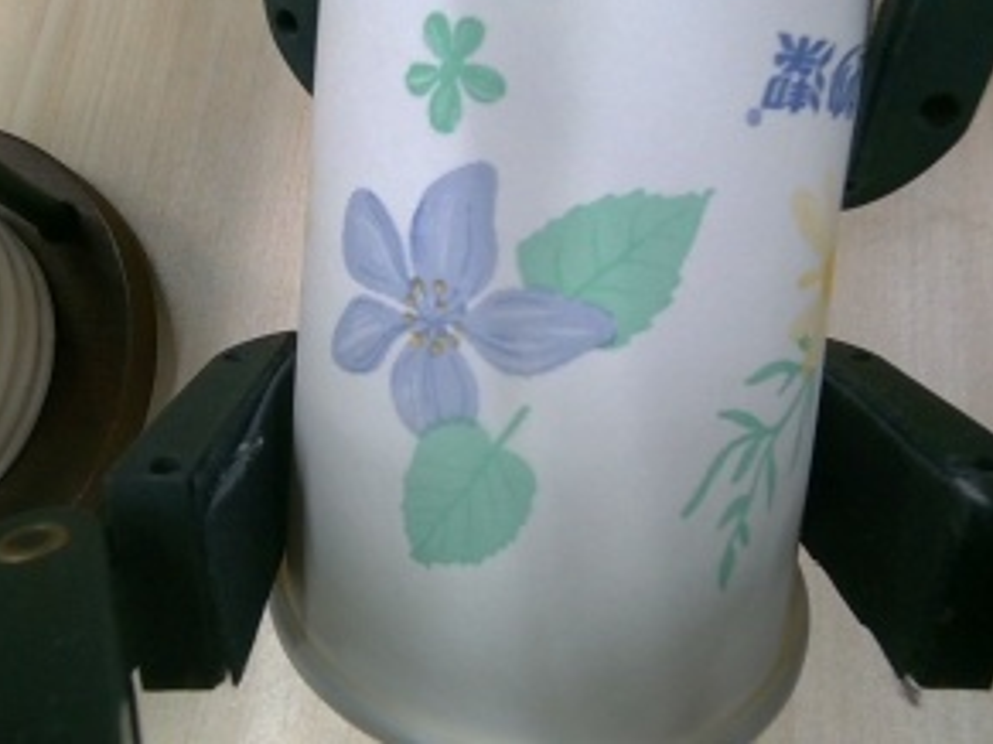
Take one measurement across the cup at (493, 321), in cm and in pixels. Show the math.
True size ≈ 4.5 cm
Edges: (303, 307), (821, 347)
Size in pixels = sqrt((821 - 303)^2 + (347 - 307)^2) = 520 px
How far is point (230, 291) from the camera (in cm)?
15.6
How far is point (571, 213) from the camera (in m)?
0.05
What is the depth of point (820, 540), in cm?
7.9
